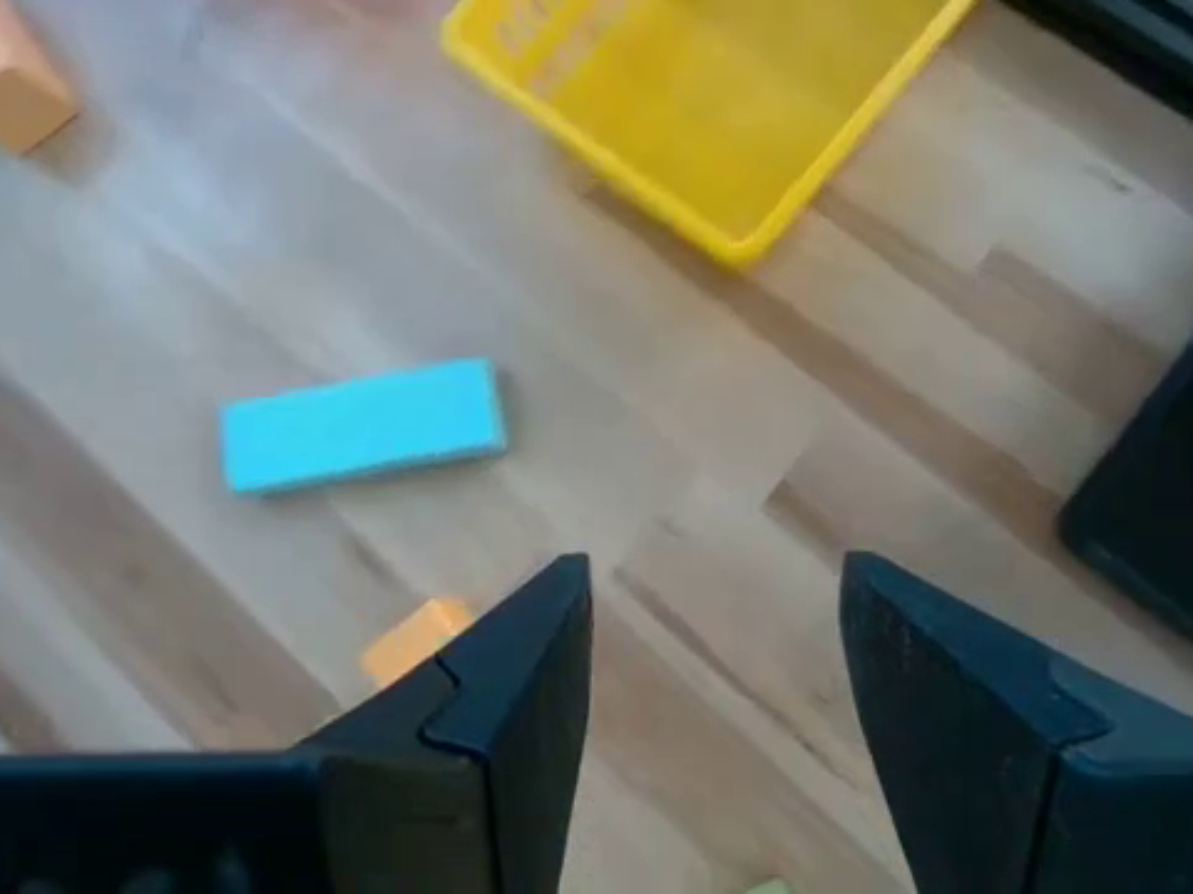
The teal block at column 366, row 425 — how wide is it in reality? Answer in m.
Roughly 0.030 m
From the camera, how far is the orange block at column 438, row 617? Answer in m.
Roughly 0.229 m
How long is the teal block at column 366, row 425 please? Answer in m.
Roughly 0.091 m
